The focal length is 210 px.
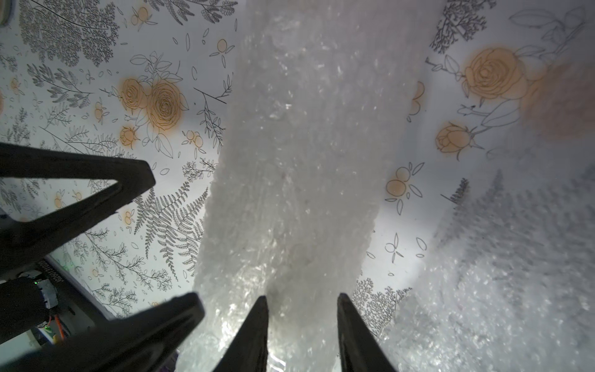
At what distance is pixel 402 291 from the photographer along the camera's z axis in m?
0.154

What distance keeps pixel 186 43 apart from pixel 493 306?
300 millimetres

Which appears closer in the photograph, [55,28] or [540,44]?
[540,44]

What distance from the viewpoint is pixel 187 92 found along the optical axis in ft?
0.609

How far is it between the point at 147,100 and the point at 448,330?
1.017 ft

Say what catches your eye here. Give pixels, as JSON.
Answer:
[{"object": "bubble wrap", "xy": [296, 192]}]

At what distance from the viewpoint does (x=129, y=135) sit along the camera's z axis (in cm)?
21.1

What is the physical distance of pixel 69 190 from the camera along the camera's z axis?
246mm

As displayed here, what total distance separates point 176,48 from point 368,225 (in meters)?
0.214

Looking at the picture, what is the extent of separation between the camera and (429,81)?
13.4 centimetres

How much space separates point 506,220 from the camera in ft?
0.430

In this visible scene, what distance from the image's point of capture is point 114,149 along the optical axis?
0.218 m

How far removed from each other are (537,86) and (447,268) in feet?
0.377

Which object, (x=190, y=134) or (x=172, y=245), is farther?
(x=172, y=245)

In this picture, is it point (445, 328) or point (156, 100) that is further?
point (156, 100)

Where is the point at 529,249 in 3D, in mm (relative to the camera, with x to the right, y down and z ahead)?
(143, 36, 129)

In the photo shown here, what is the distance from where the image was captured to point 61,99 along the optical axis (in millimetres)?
231

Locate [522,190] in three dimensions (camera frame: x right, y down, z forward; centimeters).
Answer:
(13.6, 0.2, 12.7)
